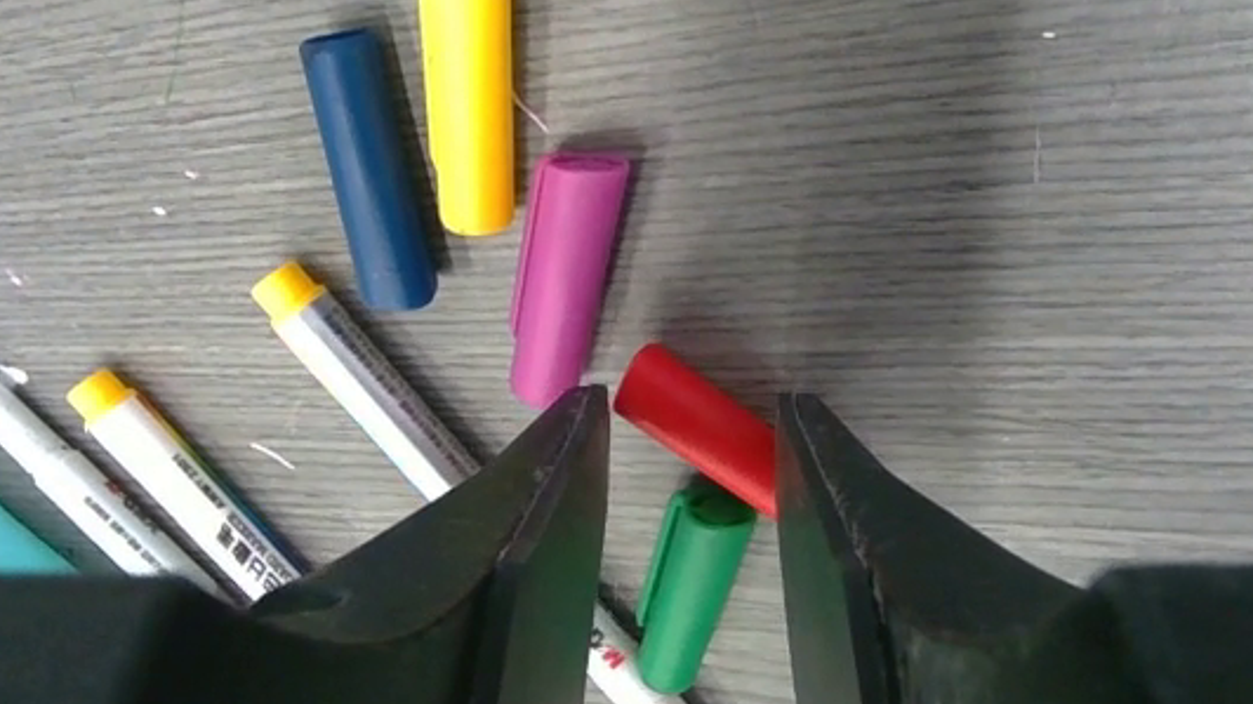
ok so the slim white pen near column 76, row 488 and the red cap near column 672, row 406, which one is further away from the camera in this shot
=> The slim white pen.
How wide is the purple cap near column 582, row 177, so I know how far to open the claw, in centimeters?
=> About 1.3 centimeters.
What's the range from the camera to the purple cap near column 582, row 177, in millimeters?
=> About 138 millimeters.
